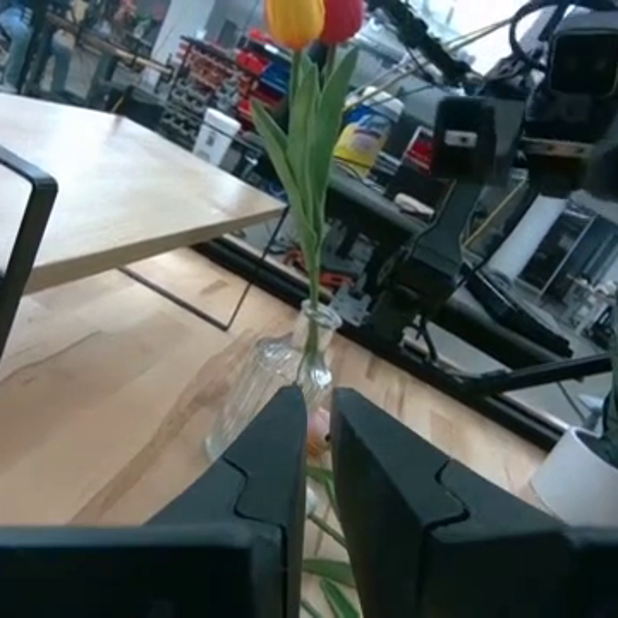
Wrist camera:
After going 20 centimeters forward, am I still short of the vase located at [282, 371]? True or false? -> true
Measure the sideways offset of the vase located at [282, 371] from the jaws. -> left: 0.2 centimeters
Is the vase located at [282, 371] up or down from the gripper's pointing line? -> down
